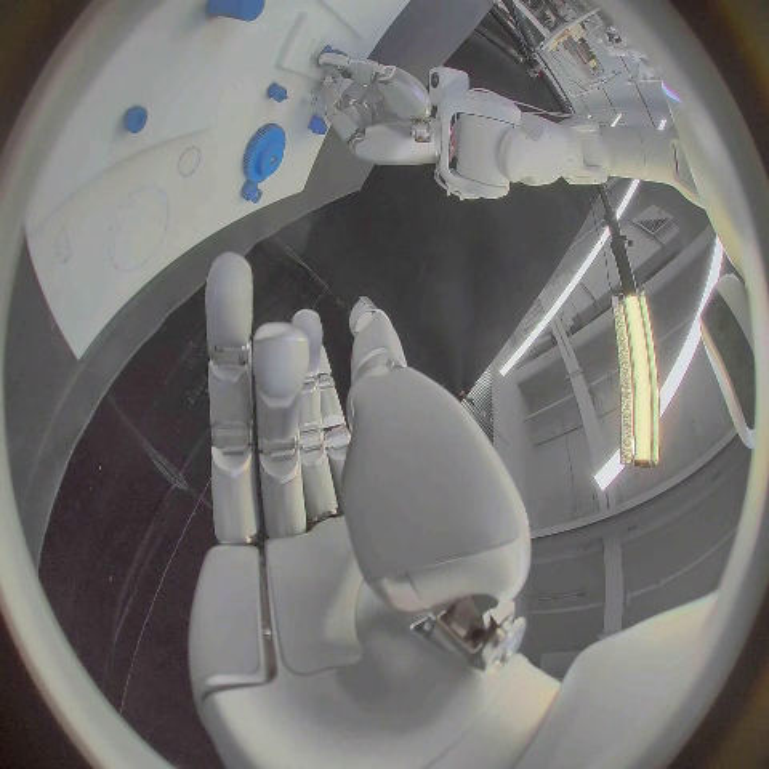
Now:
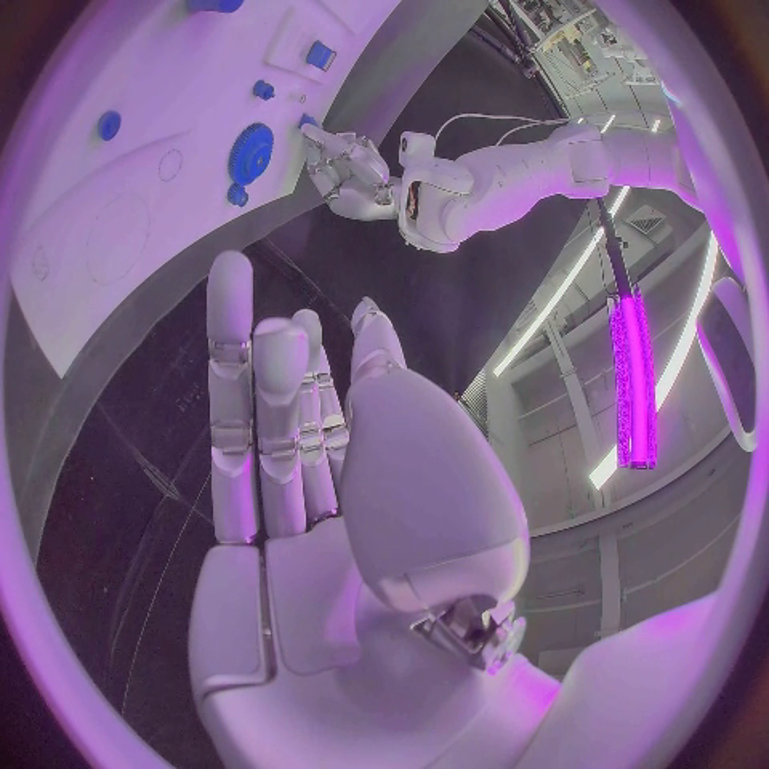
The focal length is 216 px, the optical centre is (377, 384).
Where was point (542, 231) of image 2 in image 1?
[547, 230]
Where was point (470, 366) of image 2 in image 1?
[475, 365]
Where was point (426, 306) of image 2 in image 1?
[432, 305]
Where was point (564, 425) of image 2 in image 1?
[570, 426]
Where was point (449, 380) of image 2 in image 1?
[453, 379]
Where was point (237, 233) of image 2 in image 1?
[250, 228]
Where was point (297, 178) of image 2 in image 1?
[307, 177]
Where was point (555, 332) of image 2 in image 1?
[561, 332]
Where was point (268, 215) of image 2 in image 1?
[278, 212]
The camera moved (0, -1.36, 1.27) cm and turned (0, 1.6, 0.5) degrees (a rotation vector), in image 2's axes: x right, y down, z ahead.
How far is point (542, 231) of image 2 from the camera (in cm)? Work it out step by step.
Same point in image 1: (547, 230)
Lens distortion: too large to triangulate
Depth ≈ 92.1 cm
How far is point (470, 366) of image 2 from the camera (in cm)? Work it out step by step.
Same point in image 1: (475, 365)
Lens distortion: small
Corrected for the turn = (475, 365) rotated by (0, -1.6, -0.5) degrees = (468, 364)
Shift in x = 468 − 470 = -2 px, too small to triangulate
Depth ≈ 137.3 cm
